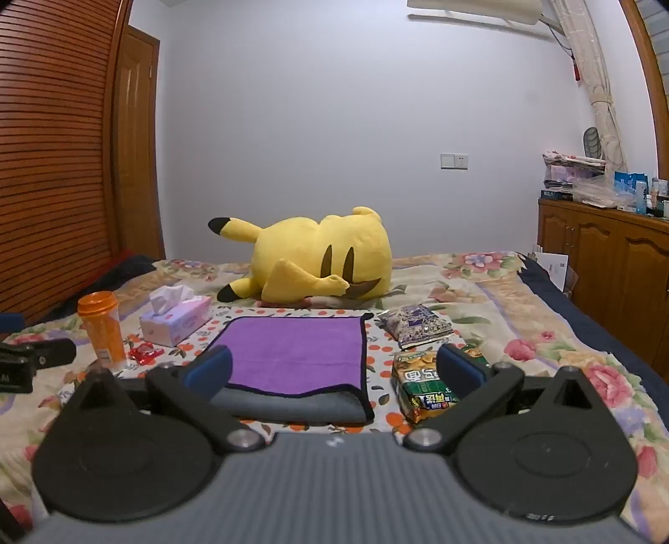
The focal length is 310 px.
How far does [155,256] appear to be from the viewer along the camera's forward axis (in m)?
1.925

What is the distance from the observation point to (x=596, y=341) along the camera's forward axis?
49.8cm

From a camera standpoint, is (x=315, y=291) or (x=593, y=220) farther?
(x=593, y=220)

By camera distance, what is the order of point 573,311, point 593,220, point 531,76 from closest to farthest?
point 573,311
point 593,220
point 531,76

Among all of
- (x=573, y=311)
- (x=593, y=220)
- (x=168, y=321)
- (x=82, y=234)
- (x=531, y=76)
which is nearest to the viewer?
(x=168, y=321)

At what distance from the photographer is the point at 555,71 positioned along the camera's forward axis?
1.383 metres

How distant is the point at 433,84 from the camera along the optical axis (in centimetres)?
157.9

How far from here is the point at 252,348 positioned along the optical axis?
21.72 inches

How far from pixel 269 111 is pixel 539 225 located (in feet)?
6.172

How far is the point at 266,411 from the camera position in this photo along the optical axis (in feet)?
1.202

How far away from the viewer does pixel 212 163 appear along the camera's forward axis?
186.0 cm

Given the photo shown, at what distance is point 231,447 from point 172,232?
2322 mm

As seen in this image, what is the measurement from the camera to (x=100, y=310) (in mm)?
407

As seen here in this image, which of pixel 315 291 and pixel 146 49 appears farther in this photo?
pixel 146 49

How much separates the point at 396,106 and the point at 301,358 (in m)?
1.666

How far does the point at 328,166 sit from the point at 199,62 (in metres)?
1.272

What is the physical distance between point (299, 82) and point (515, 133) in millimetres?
1403

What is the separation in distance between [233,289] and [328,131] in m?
1.277

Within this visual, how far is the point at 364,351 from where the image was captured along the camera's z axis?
535mm

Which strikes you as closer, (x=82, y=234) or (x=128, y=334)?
(x=128, y=334)

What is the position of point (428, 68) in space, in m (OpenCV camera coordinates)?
(0.567, -1.273, 1.552)

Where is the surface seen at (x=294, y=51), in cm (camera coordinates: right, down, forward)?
(-26.8, -142.7, 160.4)

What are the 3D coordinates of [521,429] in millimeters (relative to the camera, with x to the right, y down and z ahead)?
(40, 33, 52)
